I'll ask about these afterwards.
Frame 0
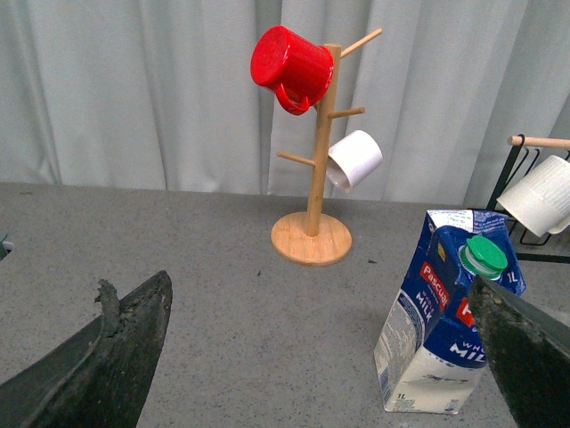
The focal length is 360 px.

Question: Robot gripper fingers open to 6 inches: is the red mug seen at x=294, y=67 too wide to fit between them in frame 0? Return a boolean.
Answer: False

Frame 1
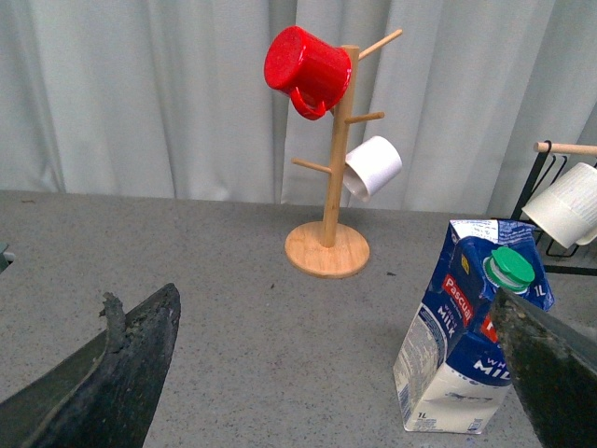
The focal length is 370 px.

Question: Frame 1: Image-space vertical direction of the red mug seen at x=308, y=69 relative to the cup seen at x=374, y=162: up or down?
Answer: up

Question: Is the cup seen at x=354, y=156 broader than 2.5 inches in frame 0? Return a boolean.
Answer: True

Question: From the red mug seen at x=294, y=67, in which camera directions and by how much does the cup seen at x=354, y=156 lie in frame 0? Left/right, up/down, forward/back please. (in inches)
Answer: right 3.4, down 2.8, forward 4.9

